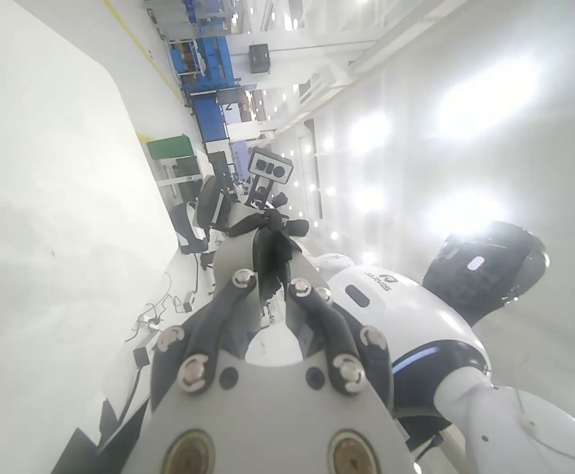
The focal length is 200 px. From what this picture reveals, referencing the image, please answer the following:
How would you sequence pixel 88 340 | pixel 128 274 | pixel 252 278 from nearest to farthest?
pixel 252 278 → pixel 88 340 → pixel 128 274

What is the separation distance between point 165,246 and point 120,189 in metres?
0.25

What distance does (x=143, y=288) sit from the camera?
51.9 cm

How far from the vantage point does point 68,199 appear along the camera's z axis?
0.36 meters

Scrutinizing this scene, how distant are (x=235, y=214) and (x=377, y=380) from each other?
23.1 cm

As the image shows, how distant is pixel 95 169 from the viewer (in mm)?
446

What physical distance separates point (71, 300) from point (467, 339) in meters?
0.66

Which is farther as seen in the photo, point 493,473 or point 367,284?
point 367,284

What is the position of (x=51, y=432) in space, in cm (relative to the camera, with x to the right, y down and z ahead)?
(-27.4, 24.1, 24.5)

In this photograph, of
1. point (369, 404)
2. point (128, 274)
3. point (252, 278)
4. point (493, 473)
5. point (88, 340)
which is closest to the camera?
point (369, 404)

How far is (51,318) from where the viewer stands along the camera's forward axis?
0.918 feet

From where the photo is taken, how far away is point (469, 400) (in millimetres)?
288

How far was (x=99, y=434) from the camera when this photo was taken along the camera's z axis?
2.074 feet

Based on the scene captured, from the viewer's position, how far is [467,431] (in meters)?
0.28

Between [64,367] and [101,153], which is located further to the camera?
[101,153]

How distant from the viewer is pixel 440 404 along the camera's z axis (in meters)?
0.32

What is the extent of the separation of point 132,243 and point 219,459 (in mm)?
598

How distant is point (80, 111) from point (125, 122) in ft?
0.71

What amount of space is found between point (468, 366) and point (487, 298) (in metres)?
0.20

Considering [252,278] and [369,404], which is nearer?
[369,404]

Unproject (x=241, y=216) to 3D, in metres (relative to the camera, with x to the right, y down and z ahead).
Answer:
(-0.046, -0.026, 0.265)

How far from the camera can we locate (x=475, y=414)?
27.1 centimetres

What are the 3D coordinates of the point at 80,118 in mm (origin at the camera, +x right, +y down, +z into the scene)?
(-429, -256, 440)
